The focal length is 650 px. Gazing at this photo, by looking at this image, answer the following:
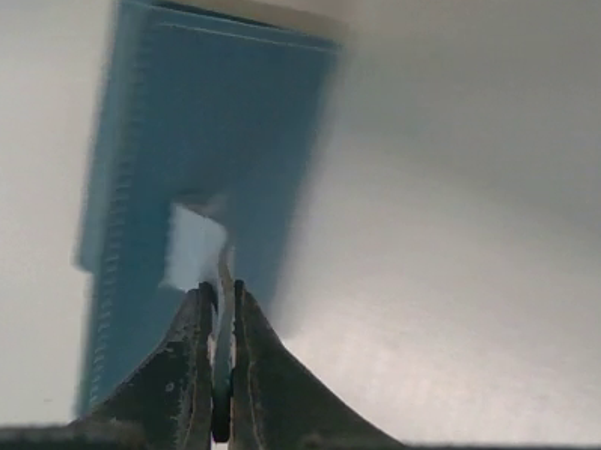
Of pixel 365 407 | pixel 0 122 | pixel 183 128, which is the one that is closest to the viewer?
pixel 183 128

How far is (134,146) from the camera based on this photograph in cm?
14.0

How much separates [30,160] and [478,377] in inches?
7.42

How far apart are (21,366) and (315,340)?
150 millimetres

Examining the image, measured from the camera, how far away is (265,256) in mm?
202

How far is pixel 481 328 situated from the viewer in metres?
0.19

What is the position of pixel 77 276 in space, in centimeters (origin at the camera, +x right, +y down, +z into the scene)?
(-9.2, 2.1, 25.8)

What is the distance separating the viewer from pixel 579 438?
18.7cm

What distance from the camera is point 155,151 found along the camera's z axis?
14.5cm

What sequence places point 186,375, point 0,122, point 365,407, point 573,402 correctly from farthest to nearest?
1. point 0,122
2. point 365,407
3. point 573,402
4. point 186,375

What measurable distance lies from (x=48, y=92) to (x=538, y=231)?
0.18m

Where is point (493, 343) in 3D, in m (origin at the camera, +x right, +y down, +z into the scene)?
(0.054, 0.034, 0.192)

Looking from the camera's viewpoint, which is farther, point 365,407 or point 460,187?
point 365,407

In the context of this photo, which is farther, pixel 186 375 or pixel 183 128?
pixel 183 128

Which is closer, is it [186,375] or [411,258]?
[186,375]

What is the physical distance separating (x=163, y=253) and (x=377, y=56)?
8.7cm

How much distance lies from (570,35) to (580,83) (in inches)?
0.49

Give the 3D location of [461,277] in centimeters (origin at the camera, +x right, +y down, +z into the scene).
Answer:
(4.6, 1.5, 19.3)

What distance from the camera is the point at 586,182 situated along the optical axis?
17.5 cm

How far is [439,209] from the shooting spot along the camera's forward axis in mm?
192

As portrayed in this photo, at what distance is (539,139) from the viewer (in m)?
0.18

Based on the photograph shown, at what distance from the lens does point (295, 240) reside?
0.21 m

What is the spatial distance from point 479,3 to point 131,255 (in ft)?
0.37
